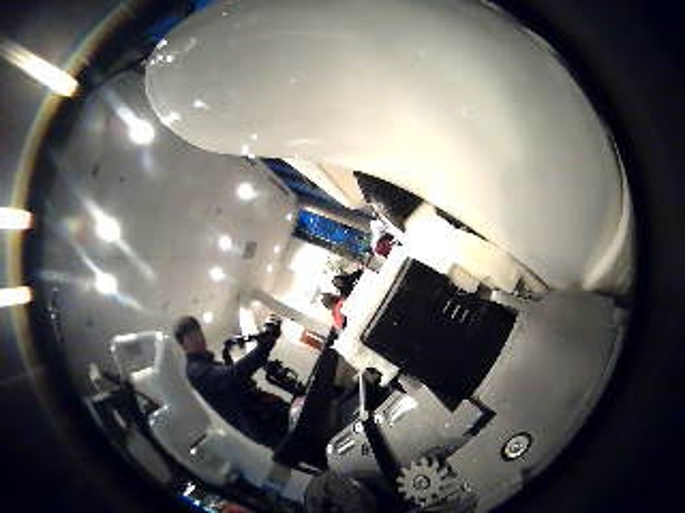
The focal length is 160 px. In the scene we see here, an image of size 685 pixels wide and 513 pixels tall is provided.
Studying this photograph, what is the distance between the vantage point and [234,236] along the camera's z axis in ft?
12.217

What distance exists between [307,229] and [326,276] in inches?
79.18

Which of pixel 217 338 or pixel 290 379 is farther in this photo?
pixel 217 338

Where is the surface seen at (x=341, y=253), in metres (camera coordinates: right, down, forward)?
(-0.051, 0.008, 5.932)

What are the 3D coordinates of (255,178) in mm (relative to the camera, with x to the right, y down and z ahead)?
(-2298, -1976, 3722)

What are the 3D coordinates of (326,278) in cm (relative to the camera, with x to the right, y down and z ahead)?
(-58.8, 93.1, 575.1)

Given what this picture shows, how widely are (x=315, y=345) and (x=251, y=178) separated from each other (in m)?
5.667

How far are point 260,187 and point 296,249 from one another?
2707 mm

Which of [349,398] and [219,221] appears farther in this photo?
[219,221]

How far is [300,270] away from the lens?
585.3cm

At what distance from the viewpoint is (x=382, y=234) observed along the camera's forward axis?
52.77 inches

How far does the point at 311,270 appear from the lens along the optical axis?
5.830m

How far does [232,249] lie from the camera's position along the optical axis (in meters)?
3.771

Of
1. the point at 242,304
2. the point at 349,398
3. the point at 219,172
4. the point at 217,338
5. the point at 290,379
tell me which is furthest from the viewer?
the point at 242,304

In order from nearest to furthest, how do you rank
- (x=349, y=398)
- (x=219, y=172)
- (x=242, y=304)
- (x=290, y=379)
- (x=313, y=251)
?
(x=349, y=398) < (x=290, y=379) < (x=219, y=172) < (x=242, y=304) < (x=313, y=251)

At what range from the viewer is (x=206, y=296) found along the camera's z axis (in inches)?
127.52

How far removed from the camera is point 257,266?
4.976 m

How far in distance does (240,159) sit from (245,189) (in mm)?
767

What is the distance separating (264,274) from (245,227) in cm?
205.3

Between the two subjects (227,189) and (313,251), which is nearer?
(227,189)

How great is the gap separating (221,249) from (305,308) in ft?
11.087

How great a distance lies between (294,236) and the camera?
20.358ft

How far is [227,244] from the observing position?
360.1 cm
